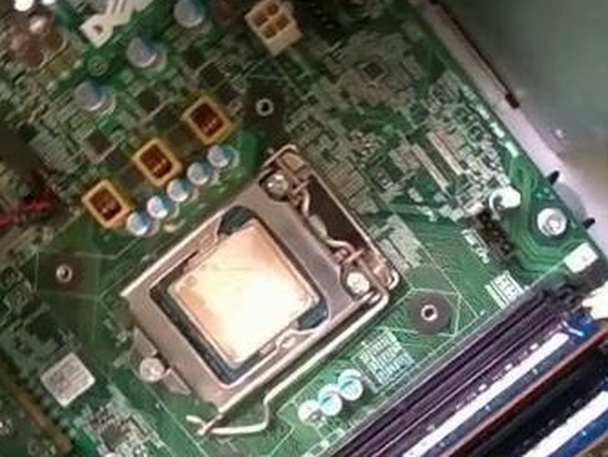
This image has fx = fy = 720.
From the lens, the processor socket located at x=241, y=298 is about 205 millimetres away.
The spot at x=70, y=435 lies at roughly 213 millimetres from the camera.
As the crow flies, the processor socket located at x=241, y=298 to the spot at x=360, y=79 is 70 millimetres.
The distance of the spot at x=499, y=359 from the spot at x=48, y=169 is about 139 millimetres.
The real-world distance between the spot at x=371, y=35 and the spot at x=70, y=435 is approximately 145 millimetres.
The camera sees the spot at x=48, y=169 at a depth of 213 millimetres.
